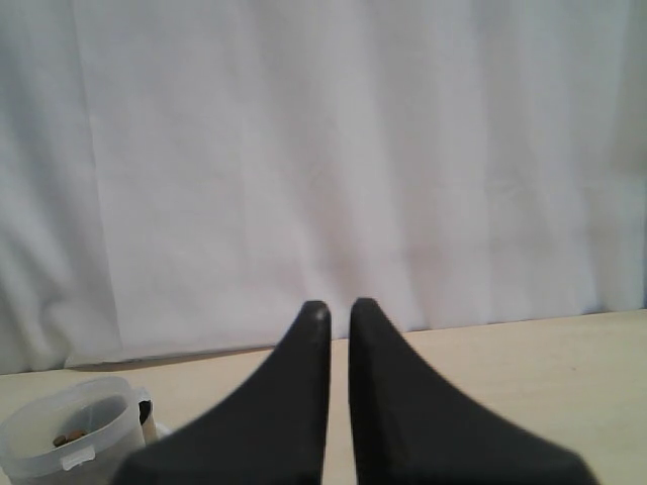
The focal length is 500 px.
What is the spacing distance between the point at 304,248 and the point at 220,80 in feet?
0.808

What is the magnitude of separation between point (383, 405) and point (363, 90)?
59.6 cm

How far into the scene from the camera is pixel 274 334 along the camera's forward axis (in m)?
0.725

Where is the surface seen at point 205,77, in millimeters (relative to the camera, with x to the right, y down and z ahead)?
(-148, -184, 634)

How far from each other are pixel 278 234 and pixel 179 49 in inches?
10.58

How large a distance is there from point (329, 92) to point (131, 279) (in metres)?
0.377

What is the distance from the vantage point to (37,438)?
0.328 meters

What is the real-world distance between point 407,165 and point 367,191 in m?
0.063

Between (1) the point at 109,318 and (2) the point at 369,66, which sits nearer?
(2) the point at 369,66

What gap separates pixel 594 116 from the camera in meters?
0.634

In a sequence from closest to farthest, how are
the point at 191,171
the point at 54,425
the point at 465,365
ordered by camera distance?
the point at 54,425, the point at 465,365, the point at 191,171

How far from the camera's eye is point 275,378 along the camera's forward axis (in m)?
0.080

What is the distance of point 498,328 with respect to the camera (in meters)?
0.677

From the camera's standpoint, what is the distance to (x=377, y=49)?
2.031 feet

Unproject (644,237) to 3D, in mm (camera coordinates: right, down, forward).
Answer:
(430, 21, 673)

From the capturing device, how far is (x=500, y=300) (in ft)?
2.307

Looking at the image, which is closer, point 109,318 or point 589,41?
point 589,41

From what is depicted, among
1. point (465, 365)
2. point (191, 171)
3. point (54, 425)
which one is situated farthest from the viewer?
point (191, 171)

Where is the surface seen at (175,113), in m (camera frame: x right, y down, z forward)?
(-0.191, -0.141, 0.648)

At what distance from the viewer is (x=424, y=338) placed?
678 millimetres

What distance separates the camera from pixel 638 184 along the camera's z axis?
2.149ft

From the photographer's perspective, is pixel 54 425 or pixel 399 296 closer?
pixel 54 425

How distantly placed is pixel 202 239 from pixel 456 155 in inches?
14.21
